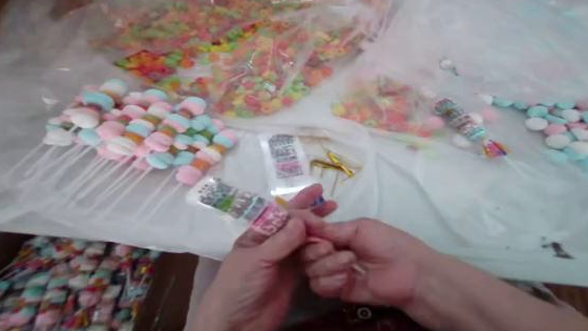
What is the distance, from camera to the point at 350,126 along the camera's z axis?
43.3cm

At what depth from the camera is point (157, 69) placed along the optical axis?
1.601 feet

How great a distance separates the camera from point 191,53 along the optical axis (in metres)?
0.523

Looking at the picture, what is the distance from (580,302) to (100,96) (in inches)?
41.76

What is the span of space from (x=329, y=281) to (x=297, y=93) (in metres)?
0.317

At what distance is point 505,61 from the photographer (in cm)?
33.7

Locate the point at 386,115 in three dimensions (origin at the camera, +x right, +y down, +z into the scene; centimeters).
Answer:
(12.1, -8.8, 42.9)

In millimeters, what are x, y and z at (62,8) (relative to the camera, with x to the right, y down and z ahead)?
(-350, -313, 469)

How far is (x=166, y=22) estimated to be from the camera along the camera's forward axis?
20.40 inches

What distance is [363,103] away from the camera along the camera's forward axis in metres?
0.457

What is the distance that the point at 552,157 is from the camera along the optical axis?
419mm

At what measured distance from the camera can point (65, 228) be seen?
0.403 metres

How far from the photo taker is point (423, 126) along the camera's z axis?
448 millimetres

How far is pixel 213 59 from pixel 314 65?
0.166 meters

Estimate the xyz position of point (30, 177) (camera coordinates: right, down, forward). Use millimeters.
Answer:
(-299, 14, 409)
